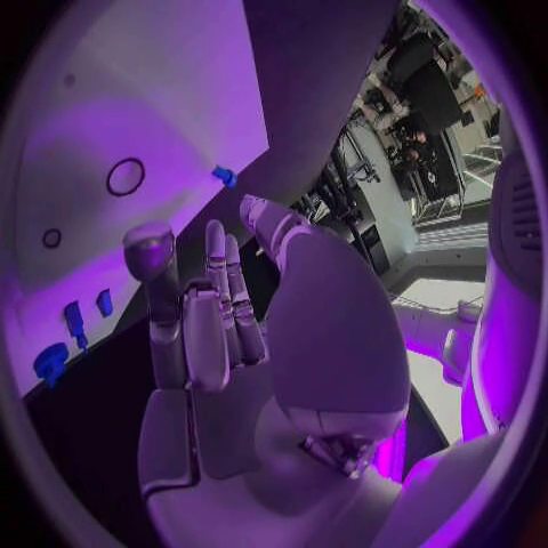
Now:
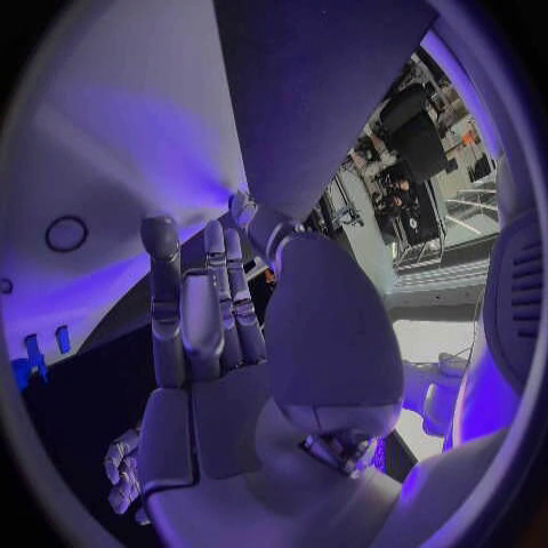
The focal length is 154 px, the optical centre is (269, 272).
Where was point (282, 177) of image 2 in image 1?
[295, 128]
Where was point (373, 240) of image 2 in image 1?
[391, 196]
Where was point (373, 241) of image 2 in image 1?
[391, 197]
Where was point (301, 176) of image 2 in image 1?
[312, 126]
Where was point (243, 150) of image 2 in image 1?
[263, 104]
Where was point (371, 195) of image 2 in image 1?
[386, 149]
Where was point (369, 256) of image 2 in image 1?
[387, 213]
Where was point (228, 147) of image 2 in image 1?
[252, 102]
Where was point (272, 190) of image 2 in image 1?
[287, 140]
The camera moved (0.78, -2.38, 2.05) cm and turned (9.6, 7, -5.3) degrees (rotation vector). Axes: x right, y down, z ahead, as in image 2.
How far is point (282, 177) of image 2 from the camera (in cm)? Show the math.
Same point in image 1: (295, 128)
Lens distortion: too large to triangulate
Estimated depth ≈ 13.9 cm
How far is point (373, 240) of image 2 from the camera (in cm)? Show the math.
Same point in image 1: (391, 196)
Lens distortion: too large to triangulate
Estimated depth ≈ 259.5 cm
